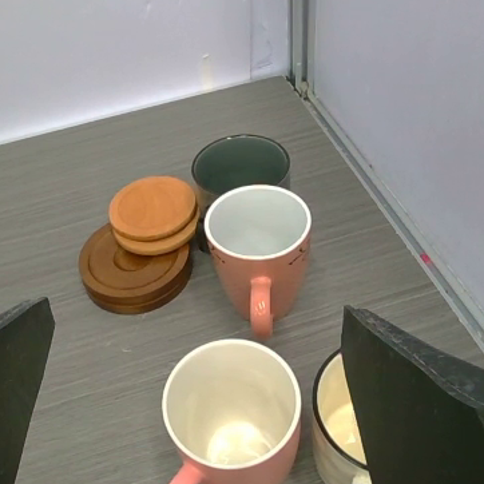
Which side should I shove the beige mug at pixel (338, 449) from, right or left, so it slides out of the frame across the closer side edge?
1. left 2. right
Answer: 1
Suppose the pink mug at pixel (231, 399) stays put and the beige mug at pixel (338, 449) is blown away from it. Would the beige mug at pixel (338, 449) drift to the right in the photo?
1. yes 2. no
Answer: 1
